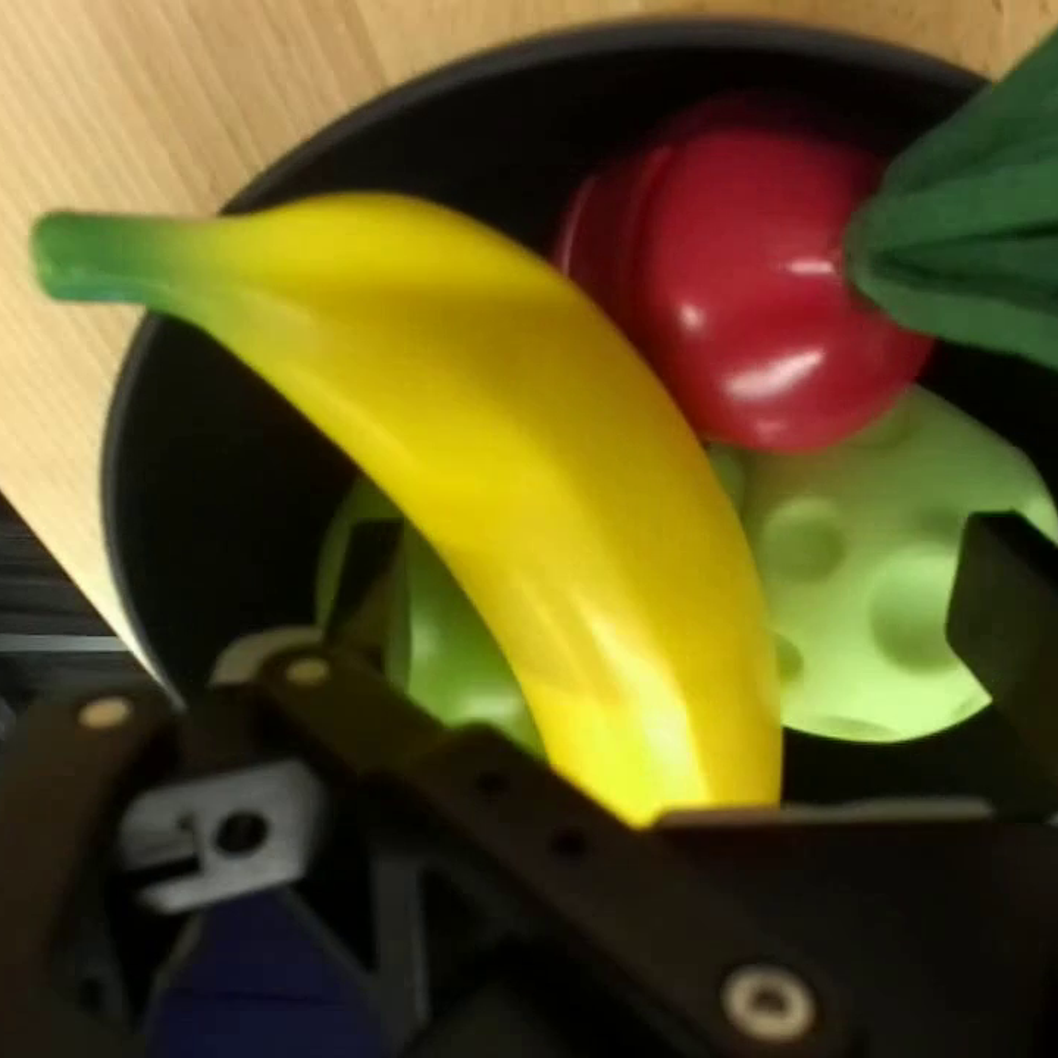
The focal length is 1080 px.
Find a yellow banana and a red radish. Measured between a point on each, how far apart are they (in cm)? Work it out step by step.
Yellow banana: at (413, 328), depth ≈ 11.2 cm
Red radish: at (701, 225), depth ≈ 12.5 cm
Offset across the image ≈ 3.5 cm
Depth offset = 12.5 − 11.2 = 1.3 cm
Distance = √(offset across the image² + depth offset²) = √(3.5² + 1.3²) = 3.7 cm
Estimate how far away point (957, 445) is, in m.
0.16
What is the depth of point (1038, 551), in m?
0.14
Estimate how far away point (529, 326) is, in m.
0.12
